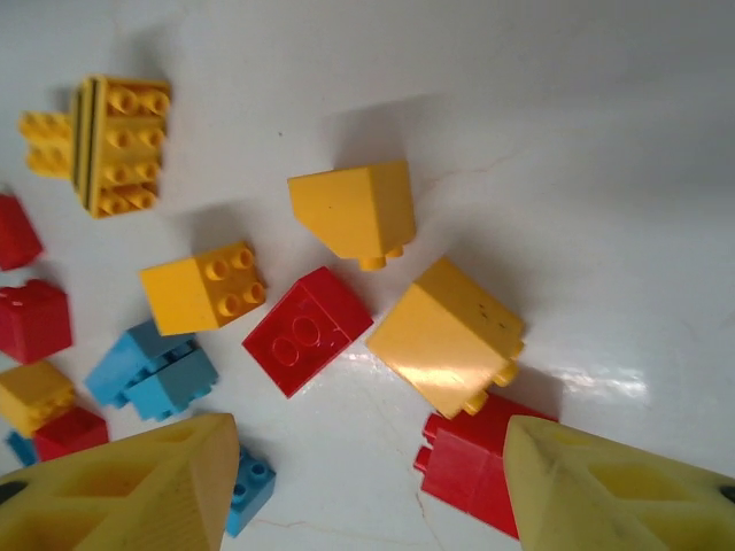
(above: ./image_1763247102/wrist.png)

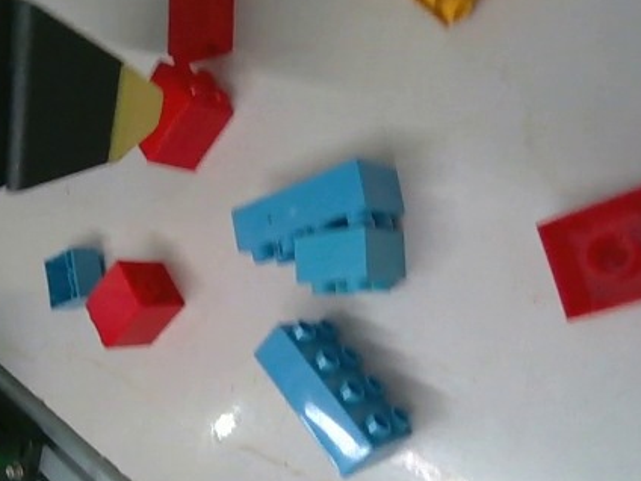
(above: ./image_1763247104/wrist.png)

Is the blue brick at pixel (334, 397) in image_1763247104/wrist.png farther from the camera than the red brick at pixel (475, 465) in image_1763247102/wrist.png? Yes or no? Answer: Yes
